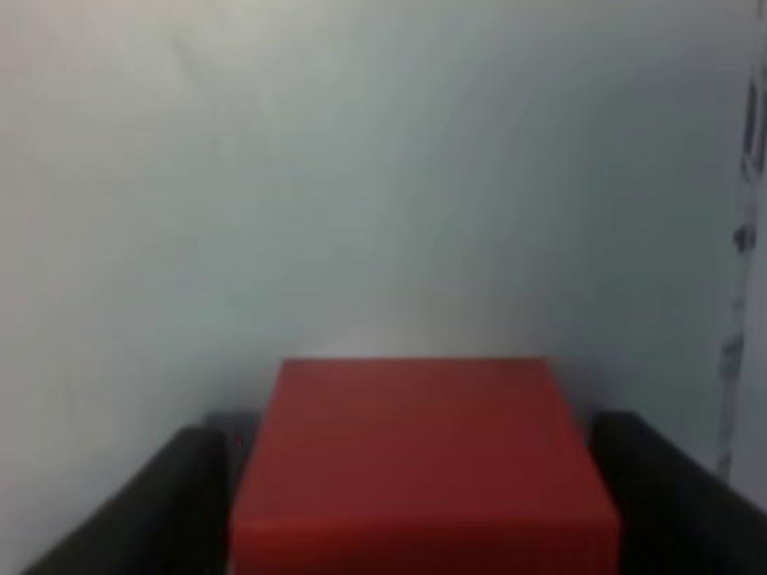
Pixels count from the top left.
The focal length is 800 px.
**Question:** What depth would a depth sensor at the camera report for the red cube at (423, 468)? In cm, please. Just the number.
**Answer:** 9.6

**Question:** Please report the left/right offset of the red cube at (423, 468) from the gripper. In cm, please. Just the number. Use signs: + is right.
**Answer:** +0.2

